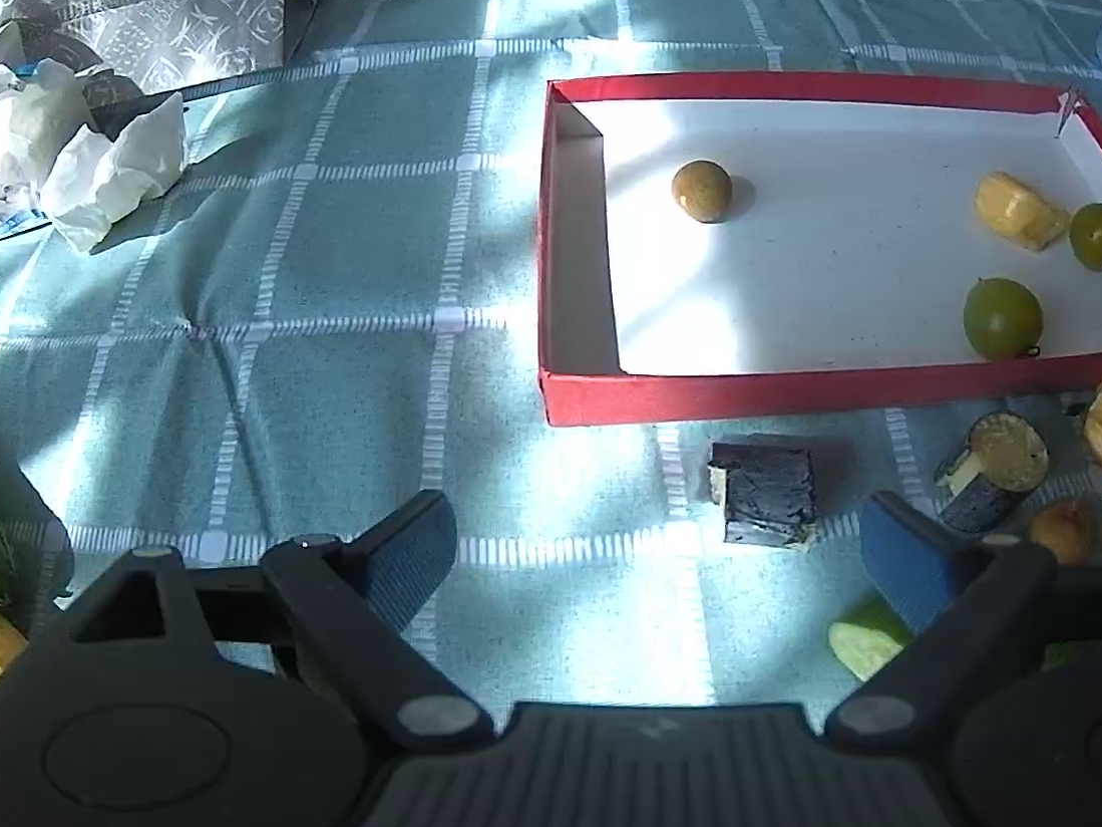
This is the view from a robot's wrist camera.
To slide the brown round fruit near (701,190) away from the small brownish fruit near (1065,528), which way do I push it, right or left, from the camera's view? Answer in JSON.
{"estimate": "left"}
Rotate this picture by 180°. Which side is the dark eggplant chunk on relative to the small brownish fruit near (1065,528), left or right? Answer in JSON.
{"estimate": "right"}
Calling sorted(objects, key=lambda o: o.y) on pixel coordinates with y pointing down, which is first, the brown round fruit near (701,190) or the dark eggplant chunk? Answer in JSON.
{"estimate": "the brown round fruit"}
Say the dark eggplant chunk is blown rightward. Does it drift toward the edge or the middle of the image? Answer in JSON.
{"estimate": "the edge"}
